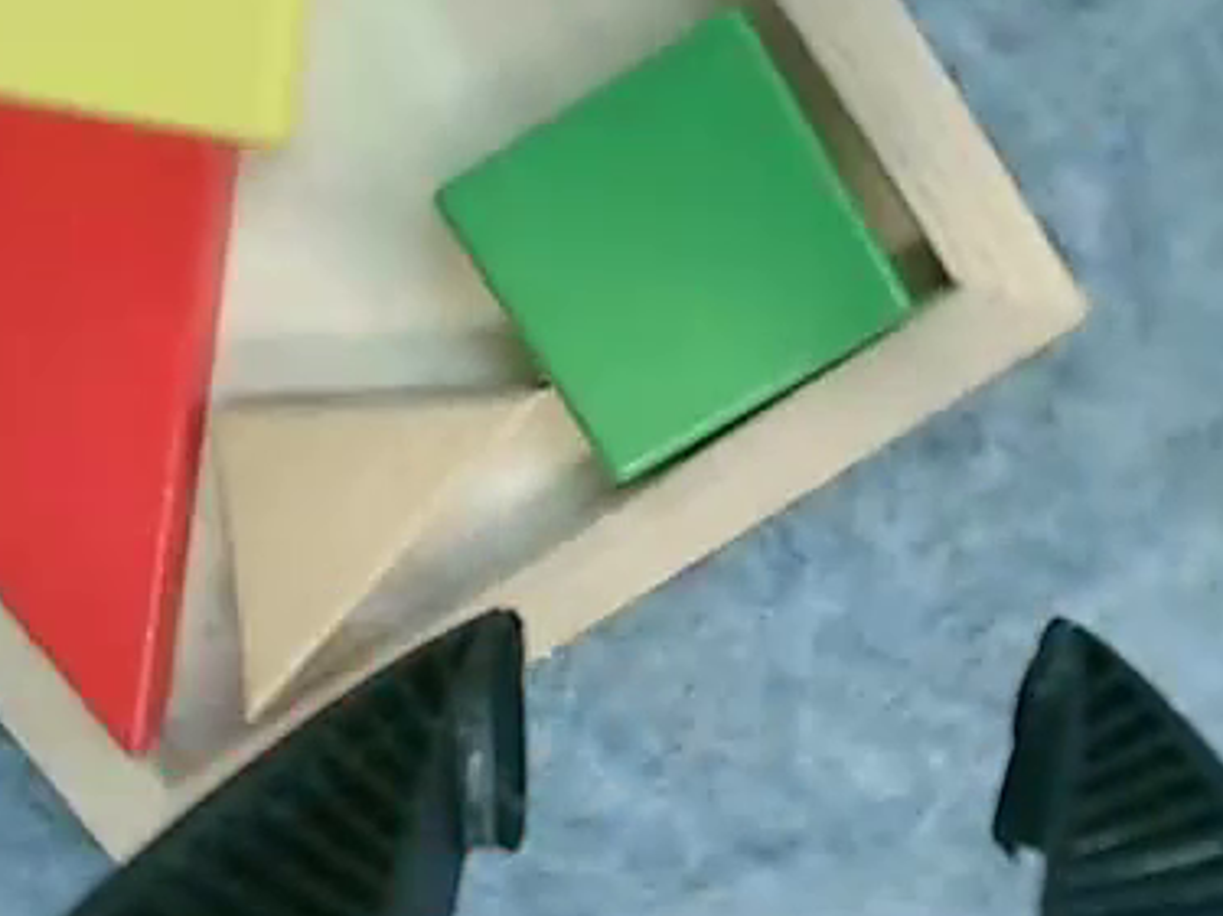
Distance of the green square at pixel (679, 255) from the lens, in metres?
0.146 metres

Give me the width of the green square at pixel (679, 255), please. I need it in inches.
1.4 inches

